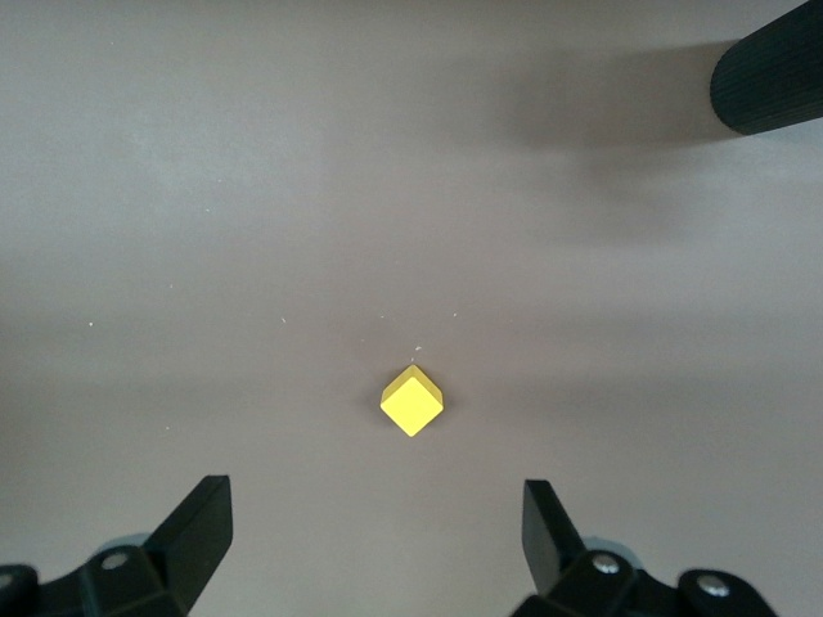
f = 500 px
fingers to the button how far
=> I don't see a button.
Distance from the jaw tips to the block along the approach axis?
=> Approximately 35.3 cm.
